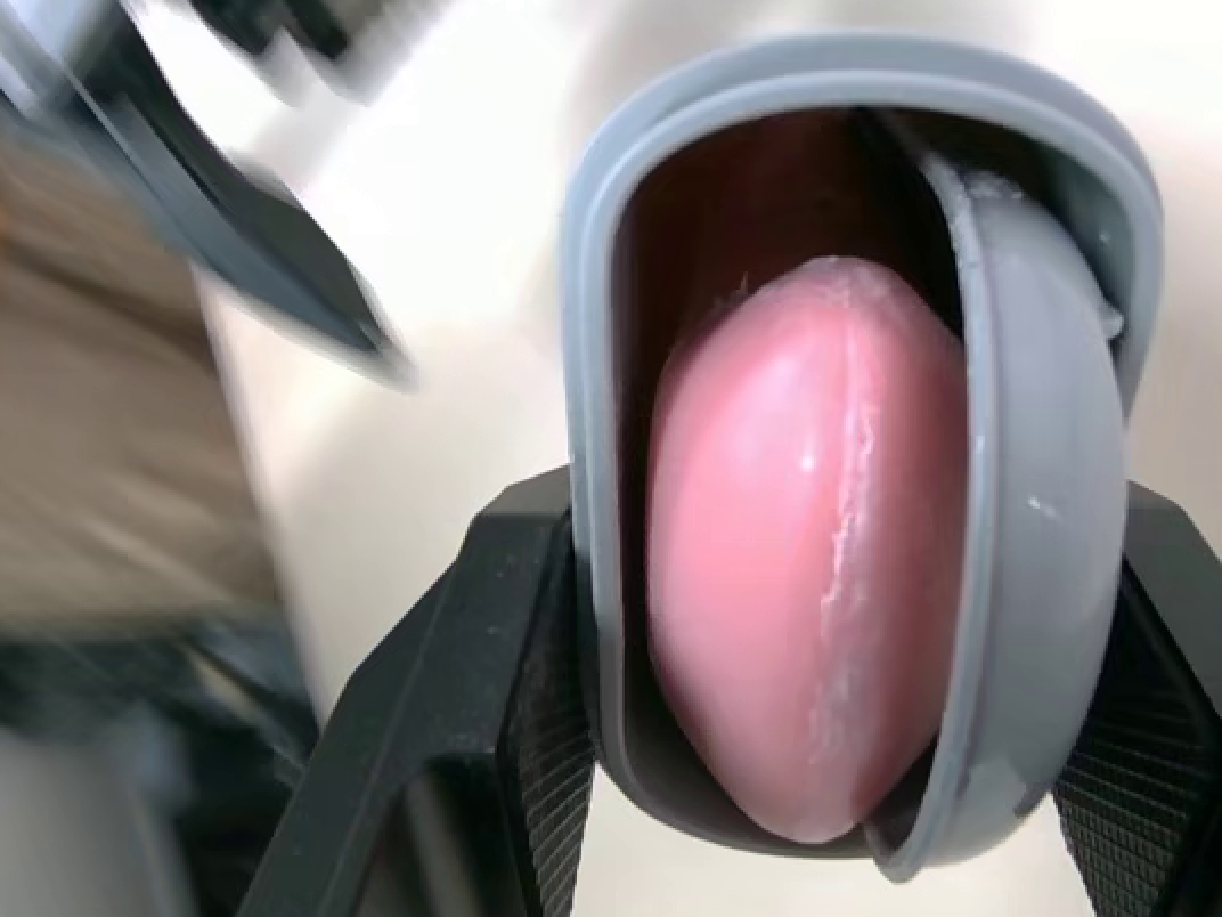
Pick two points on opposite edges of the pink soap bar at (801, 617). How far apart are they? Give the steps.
Actual size ≈ 4.2 cm
Opposite edges: (792, 837), (816, 261)
Apparent size = √((816 - 792)² + (837 - 261)²) = 576 px
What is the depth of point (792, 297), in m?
0.061
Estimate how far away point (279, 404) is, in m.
0.273
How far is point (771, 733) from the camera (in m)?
0.061
